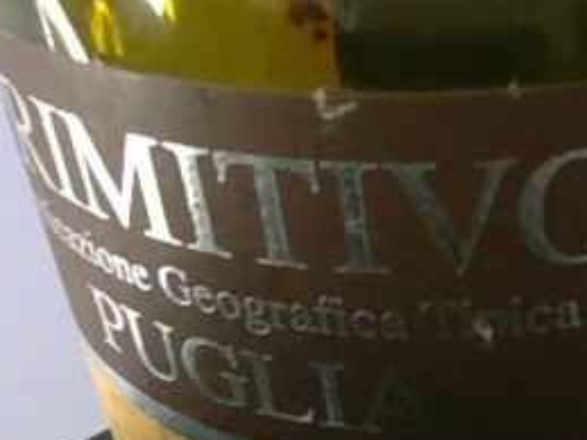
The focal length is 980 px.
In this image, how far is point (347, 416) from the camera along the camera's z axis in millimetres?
66

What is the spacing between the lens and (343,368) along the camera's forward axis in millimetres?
64

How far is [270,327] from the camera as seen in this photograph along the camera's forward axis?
0.065 m

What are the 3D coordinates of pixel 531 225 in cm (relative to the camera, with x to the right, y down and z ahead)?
(1.4, 0.0, 5.8)

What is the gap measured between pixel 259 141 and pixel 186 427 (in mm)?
24

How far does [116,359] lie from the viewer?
3.03 inches

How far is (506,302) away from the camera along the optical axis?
6.0 cm

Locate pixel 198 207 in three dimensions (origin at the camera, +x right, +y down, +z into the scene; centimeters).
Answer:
(-0.5, -0.1, 6.4)

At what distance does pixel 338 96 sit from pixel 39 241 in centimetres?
61.4

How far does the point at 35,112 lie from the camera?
0.234 ft

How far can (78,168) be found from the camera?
0.069m

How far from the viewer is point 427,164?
57 mm

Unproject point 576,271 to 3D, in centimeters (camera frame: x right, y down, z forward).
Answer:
(1.8, 0.3, 5.9)

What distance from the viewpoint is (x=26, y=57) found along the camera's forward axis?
0.070 meters
